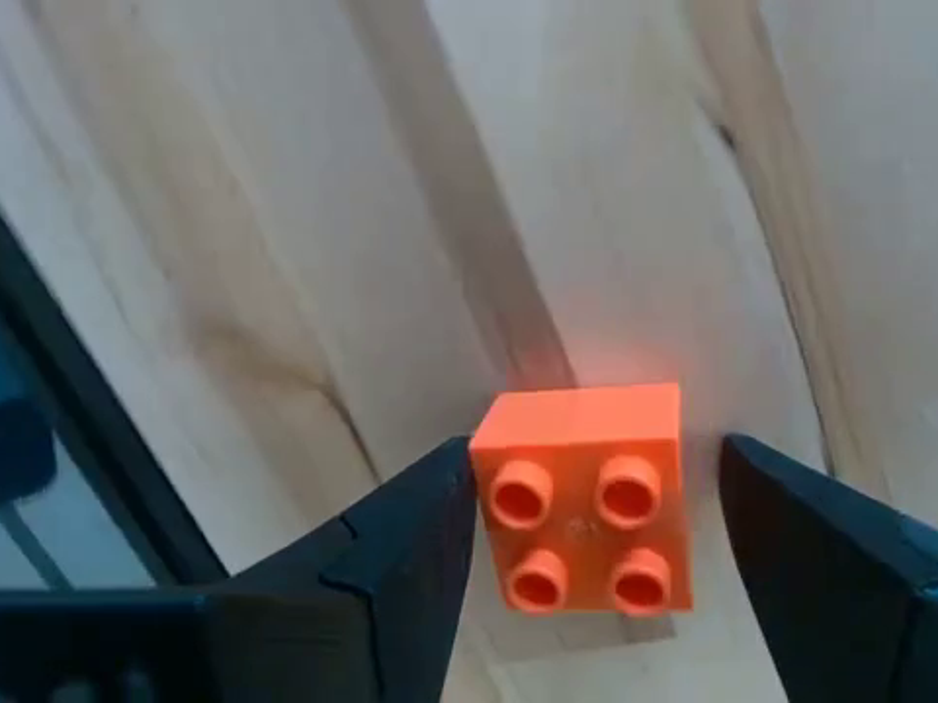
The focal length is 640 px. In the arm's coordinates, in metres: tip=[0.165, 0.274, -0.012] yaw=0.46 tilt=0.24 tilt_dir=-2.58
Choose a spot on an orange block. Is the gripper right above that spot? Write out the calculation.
Orange block: at (573, 450)
Spot straight below the gripper: (612, 461)
Offset right in the picture: about -0.005 m
Offset up in the picture: about 0.011 m
Picture right, in the arm's axes = (cos(yaw), sin(yaw)) = (cos(0.46), sin(0.46)) = (0.896, 0.444)
Picture up, in the arm's axes = (-sin(yaw), cos(yaw)) = (-0.444, 0.896)
Move = offset right * picture right + offset up * picture up = -0.005 * (0.896, 0.444) + 0.011 * (-0.444, 0.896) = (-0.009, 0.008) m
New position = tip + move = (0.165, 0.274) + (-0.009, 0.008) = (0.156, 0.282) m
Distance to move = sqrt((-0.009)^2 + 0.008^2) = 0.012 m
Lined up (within 0.02 m)? 0.012 < 0.02, so yes
